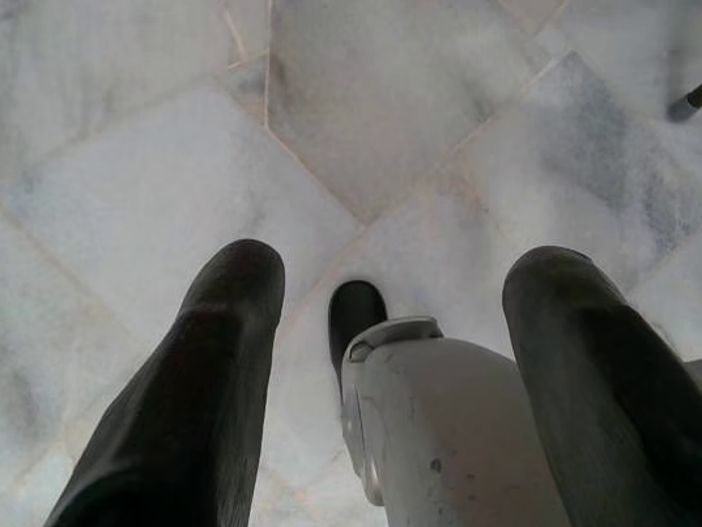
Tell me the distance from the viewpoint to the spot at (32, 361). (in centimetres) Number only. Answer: 64.1
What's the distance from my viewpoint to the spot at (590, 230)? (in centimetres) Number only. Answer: 65.7
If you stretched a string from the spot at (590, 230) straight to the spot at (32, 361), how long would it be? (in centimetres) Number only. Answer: 69.8
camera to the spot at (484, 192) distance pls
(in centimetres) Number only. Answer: 65.2
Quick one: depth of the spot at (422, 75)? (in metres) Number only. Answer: 0.650
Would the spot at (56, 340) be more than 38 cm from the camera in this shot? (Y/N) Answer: Y.
